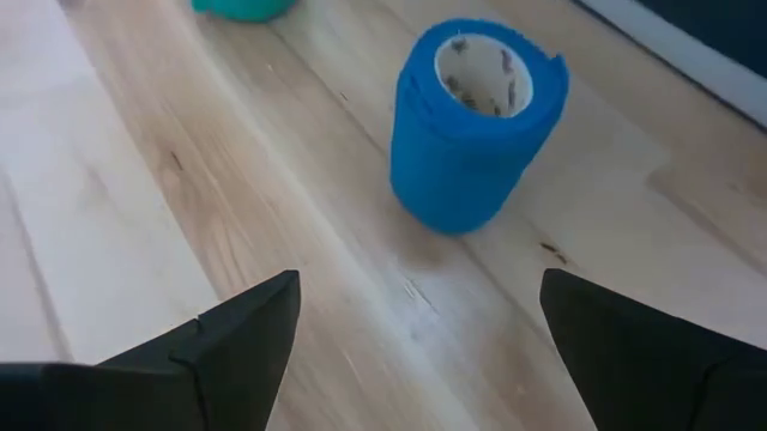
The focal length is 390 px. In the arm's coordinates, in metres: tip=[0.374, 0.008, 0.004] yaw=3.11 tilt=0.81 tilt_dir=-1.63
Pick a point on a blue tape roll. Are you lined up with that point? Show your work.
Blue tape roll: pixel (464, 150)
Where the gripper would land, going straight down: (414, 304)
Error right in the image ≈ 0.008 m
Error up in the image ≈ 0.028 m
Image right, in the arm's axes = (cos(yaw), sin(yaw)) = (cos(3.11), sin(3.11)) = (-1.000, 0.032)
Image up, in the arm's axes = (-sin(yaw), cos(yaw)) = (-0.032, -1.000)
Move = error right × image right + error up × image up = 0.008 × (-1.000, 0.032) + 0.028 × (-0.032, -1.000) = (-0.009, -0.028) m
Goal = tip + move = (0.374, 0.008) + (-0.009, -0.028) = (0.365, -0.020) m
Distance to move = √((-0.009)² + (-0.028)²) = 0.029 m
Lined up (within 0.02 m)? 0.029 ≥ 0.02, so no
